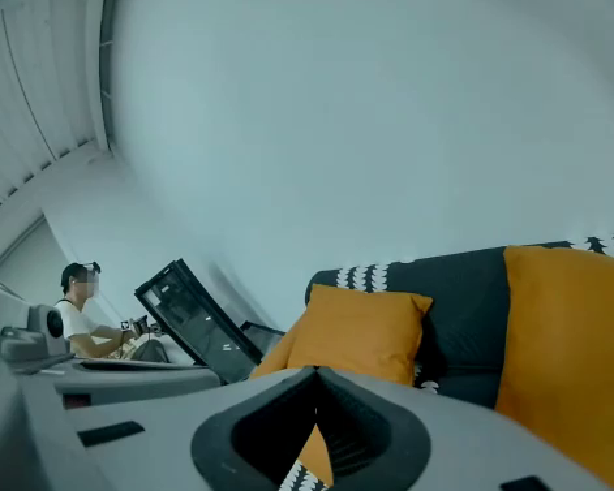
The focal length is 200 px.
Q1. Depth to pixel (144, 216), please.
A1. approximately 1806 mm

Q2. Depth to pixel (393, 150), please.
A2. approximately 371 mm

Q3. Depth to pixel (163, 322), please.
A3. approximately 1130 mm

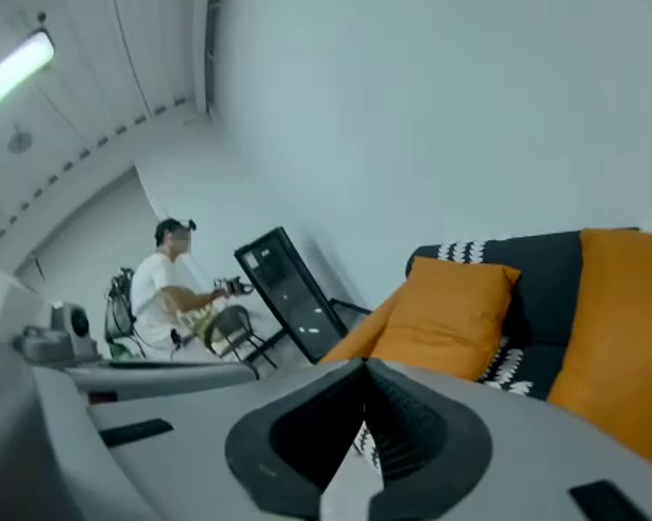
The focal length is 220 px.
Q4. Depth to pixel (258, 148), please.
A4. approximately 1681 mm

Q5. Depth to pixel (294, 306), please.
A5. approximately 1627 mm

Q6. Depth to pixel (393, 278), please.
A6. approximately 1166 mm

